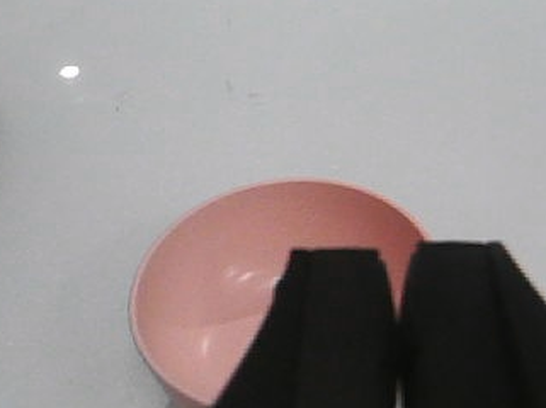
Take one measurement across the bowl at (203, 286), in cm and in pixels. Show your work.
True size ~ 13.1 cm
Opposite edges: (136, 342), (391, 203)
Size in pixels = sqrt((391 - 136)**2 + (342 - 203)**2) = 290 px
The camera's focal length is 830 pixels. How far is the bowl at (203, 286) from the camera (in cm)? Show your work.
Depth = focal length * true size / size in pixels = 830 * 13.1 / 290 = 37.5 cm
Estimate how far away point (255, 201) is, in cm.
41.2
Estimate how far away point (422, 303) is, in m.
0.103
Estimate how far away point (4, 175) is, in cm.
51.9
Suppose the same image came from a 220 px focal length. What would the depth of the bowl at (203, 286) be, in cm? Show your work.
Depth = focal length * true size / size in pixels = 220 * 13.1 / 290 = 9.9 cm
